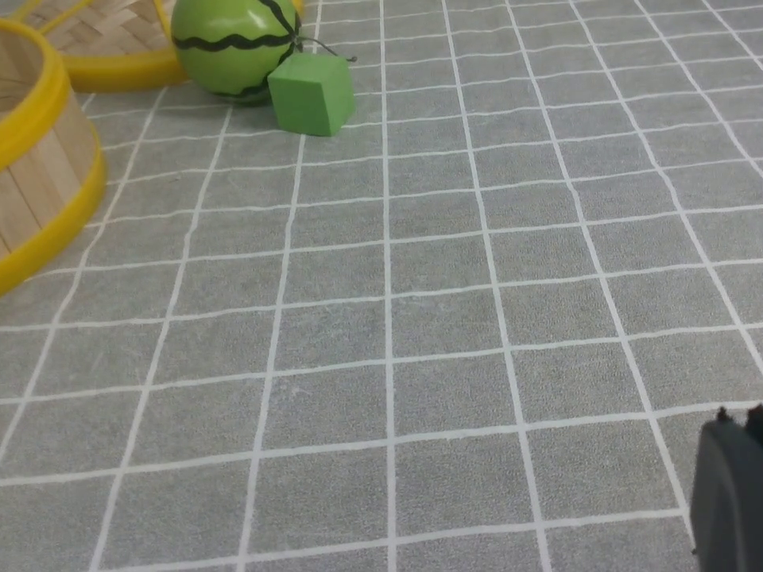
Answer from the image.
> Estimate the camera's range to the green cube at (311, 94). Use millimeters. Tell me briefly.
The green cube at (311, 94) appears at a camera distance of 407 mm.
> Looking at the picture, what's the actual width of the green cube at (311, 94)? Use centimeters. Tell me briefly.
Side to side, the width of the green cube at (311, 94) is about 4.8 cm.
